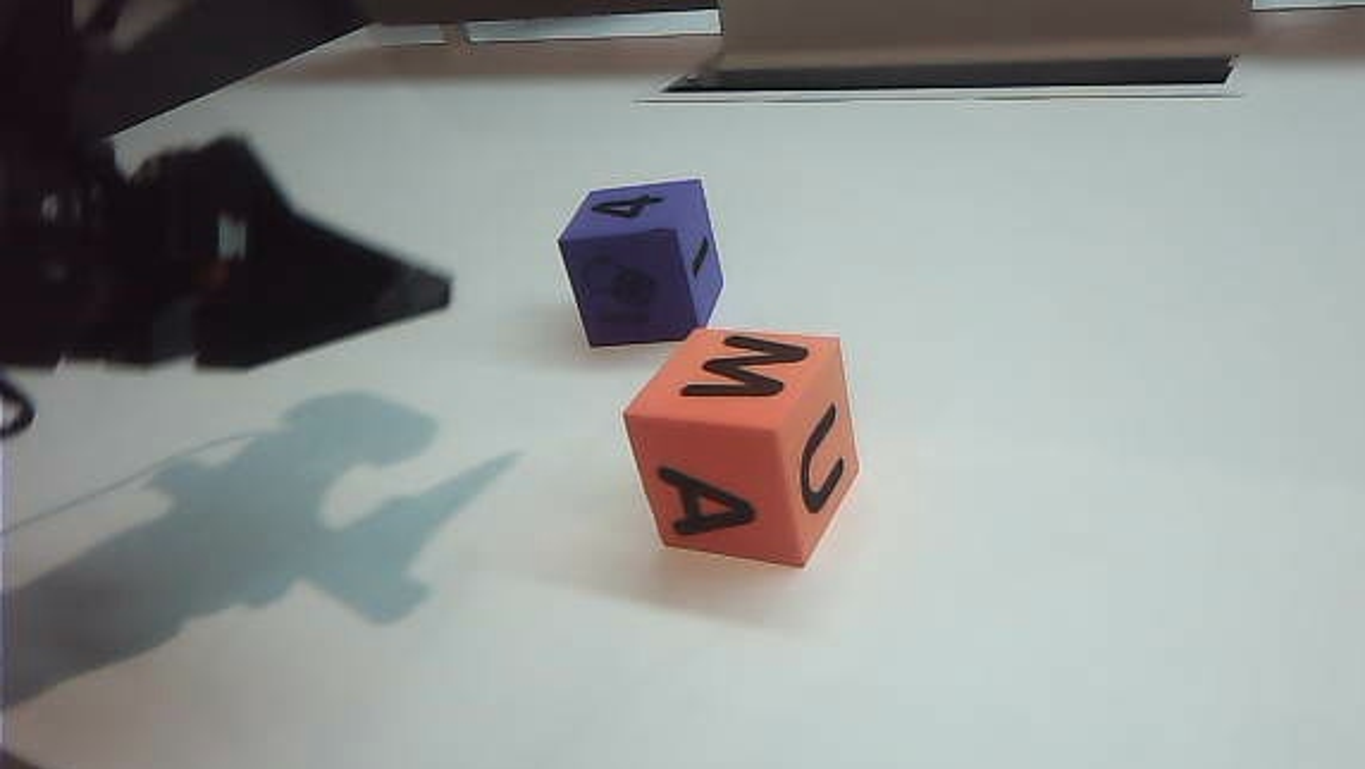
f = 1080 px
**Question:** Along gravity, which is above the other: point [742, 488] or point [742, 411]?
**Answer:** point [742, 411]

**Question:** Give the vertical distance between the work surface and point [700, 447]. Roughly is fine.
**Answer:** approximately 0.04 m

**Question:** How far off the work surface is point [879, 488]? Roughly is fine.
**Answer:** approximately 0.00 m

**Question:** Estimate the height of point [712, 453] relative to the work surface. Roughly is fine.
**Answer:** approximately 0.04 m

